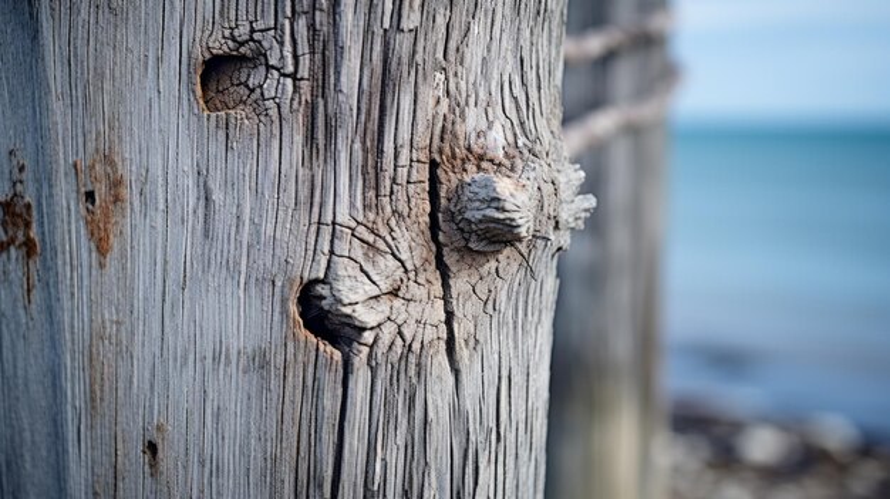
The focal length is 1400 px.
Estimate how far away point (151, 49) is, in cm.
67.2
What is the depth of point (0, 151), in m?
0.73
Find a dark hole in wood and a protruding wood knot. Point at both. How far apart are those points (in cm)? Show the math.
Dark hole in wood: at (314, 313), depth ≈ 67.8 cm
Protruding wood knot: at (494, 212), depth ≈ 66.3 cm
Offset in the image plane ≈ 9.9 cm
Depth offset = 67.8 - 66.3 = 1.5 cm
Total distance = √(offset in the image plane² + depth offset²) = √(9.9² + 1.5²) = 10.0 cm
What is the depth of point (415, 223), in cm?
67.7
